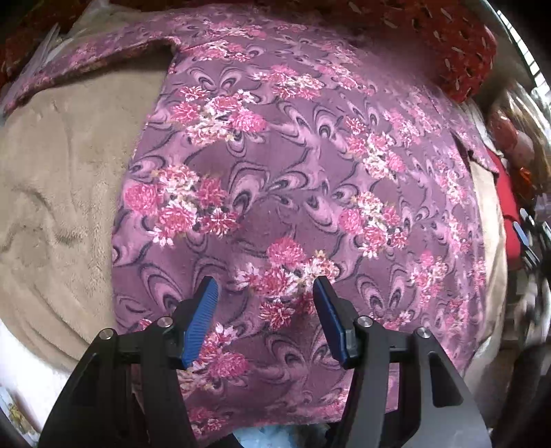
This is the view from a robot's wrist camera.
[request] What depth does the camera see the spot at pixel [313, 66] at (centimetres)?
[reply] ~18.2 cm
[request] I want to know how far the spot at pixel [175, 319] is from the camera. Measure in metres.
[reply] ~0.076 m
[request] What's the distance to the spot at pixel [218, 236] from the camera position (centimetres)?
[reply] ~12.4 cm
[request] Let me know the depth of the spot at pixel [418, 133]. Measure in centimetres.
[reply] ~19.8 cm
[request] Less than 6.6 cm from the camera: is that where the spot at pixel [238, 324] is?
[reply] no
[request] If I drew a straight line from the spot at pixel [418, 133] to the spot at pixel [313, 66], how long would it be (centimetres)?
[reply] ~15.2 cm
